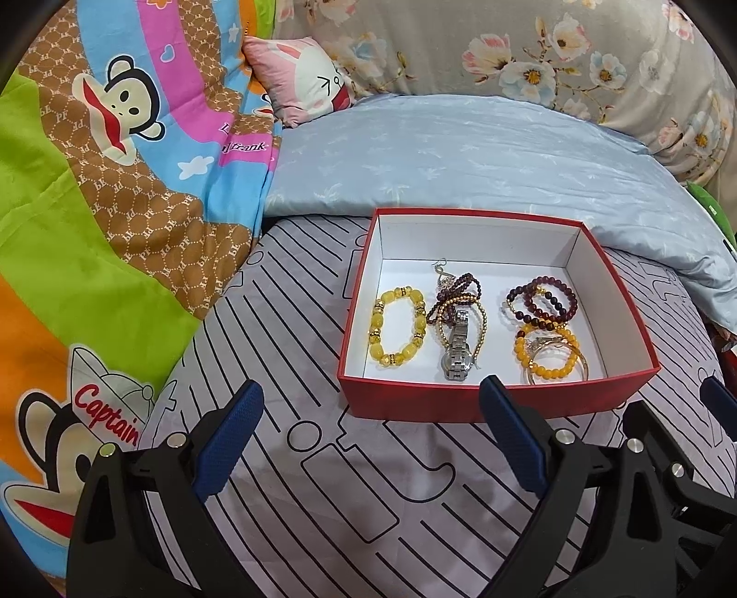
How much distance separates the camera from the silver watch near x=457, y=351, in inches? 8.1 in
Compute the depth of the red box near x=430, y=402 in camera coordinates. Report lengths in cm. 15.5 cm
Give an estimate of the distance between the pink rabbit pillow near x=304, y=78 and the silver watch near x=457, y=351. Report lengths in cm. 85.0 cm
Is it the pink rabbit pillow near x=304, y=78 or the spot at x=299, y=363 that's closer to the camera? The spot at x=299, y=363
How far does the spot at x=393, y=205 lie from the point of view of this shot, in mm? 339 mm
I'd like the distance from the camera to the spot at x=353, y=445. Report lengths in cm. 18.1 cm
